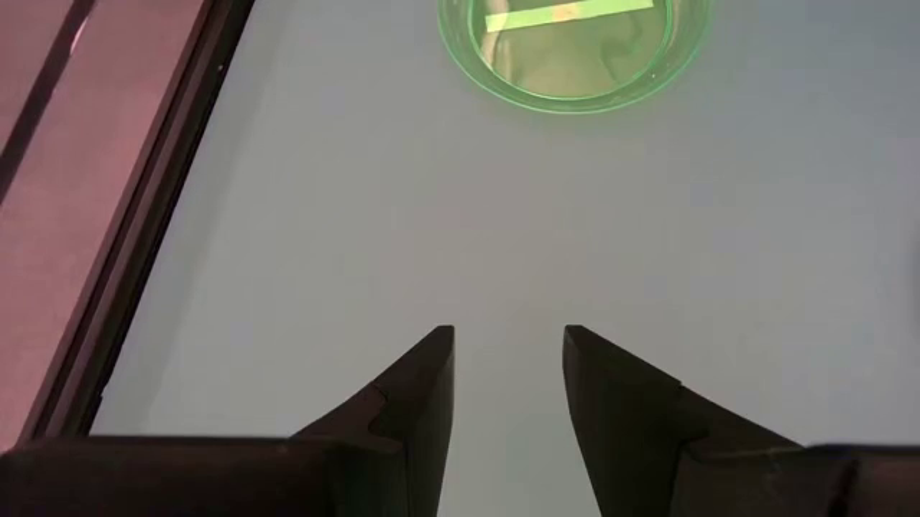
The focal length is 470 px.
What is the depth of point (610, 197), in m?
0.247
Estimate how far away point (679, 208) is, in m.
0.242
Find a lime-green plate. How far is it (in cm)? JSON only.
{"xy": [567, 56], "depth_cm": 26.9}
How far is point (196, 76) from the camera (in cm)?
27.8
